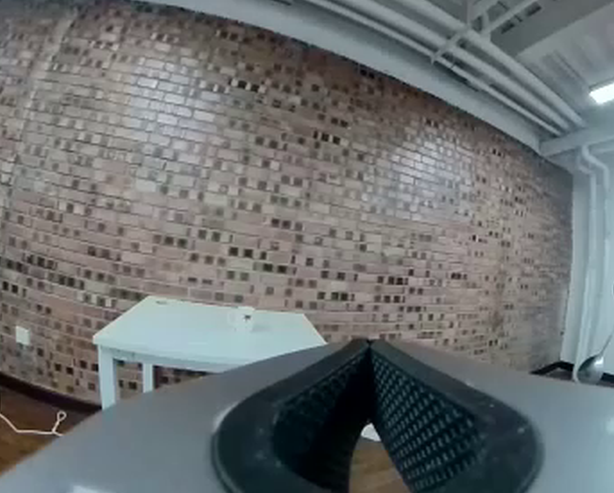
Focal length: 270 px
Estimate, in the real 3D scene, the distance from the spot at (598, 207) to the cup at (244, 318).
3.364 m

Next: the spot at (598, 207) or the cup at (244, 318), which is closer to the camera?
the cup at (244, 318)

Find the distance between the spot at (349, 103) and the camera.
1.527 m

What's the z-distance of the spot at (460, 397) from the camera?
0.064 m

